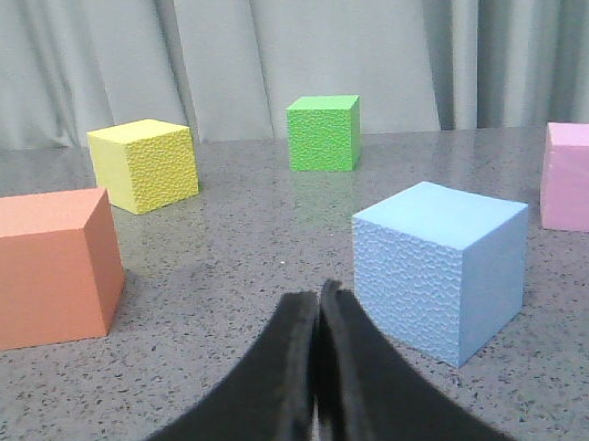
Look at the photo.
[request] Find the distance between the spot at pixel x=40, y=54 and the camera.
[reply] 64.0 cm
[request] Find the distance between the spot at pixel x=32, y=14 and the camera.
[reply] 62.3 cm
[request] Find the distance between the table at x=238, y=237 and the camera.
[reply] 39.2 cm
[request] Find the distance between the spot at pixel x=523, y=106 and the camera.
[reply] 62.1 cm
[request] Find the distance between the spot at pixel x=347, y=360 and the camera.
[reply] 8.7 cm
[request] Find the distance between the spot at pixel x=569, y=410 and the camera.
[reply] 21.5 cm
